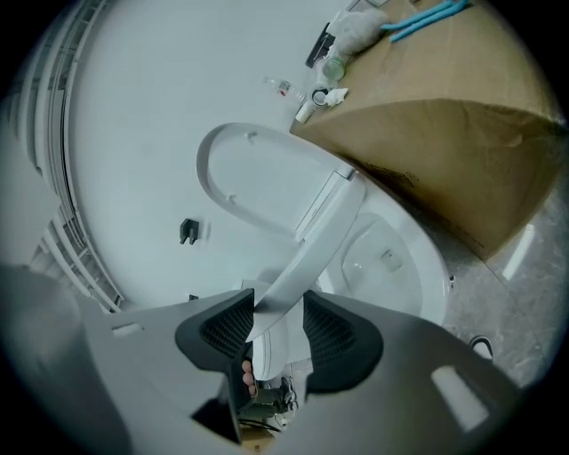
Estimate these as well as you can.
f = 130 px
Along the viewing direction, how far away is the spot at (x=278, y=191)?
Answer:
About 0.510 metres.
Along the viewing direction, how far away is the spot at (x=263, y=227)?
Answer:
About 0.569 metres.
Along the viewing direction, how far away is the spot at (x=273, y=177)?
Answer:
About 0.479 metres.
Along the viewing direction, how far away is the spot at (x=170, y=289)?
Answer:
About 1.239 metres.
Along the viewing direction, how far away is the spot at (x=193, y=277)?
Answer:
About 1.152 metres.
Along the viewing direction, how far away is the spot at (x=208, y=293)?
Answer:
About 1.340 metres.
